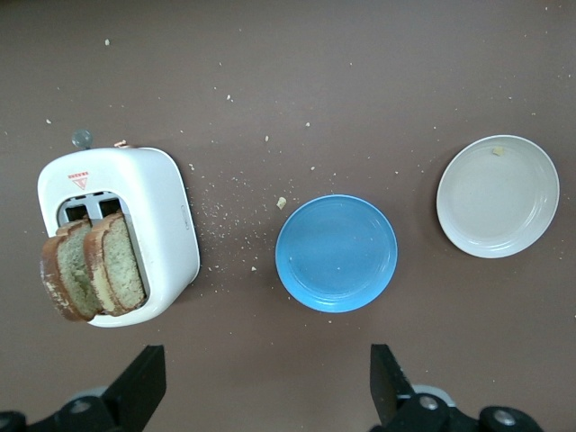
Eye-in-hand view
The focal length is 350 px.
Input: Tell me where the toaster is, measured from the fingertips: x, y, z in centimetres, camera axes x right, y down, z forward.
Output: [-21.7, -10.6, 24.2]
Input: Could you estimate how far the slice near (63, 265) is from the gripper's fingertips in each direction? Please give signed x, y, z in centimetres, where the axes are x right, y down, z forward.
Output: [-22.9, -1.5, 19.9]
